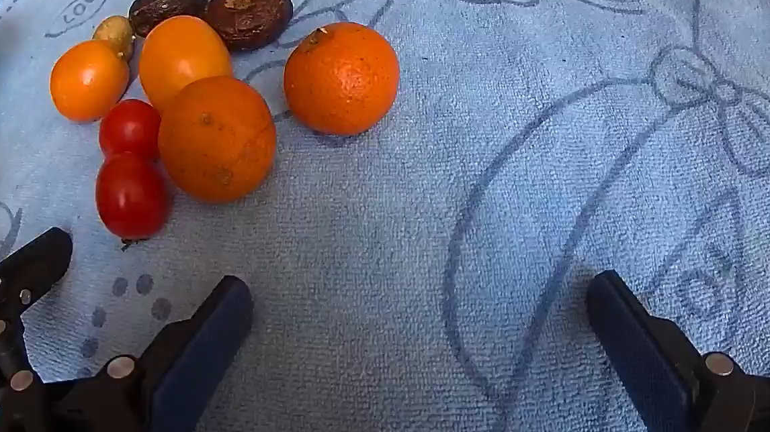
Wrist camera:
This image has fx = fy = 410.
<question>Would a robot be mistaken if it reported that the cherry tomato at x=132, y=194 appears right of the small orange at x=341, y=76 in the camera image?
A) no
B) yes</question>
<answer>B</answer>
<question>In the camera's image, would moving the cherry tomato at x=132, y=194 straight to the left head it toward the small orange at x=341, y=76?
A) no
B) yes</question>
<answer>A</answer>
